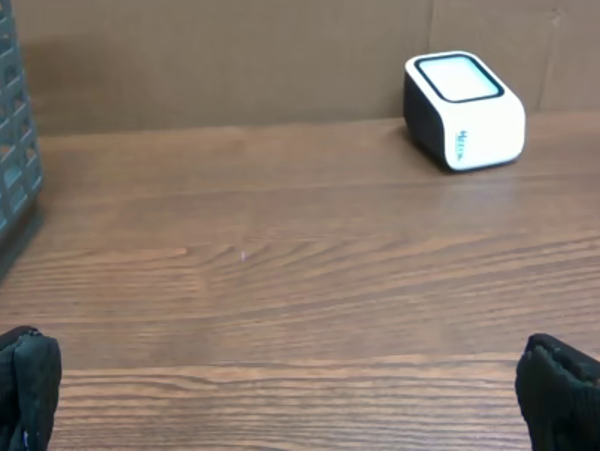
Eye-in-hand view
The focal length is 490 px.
depth at the scanner: 46.4 centimeters
L/R offset to the scanner: right by 17.0 centimeters
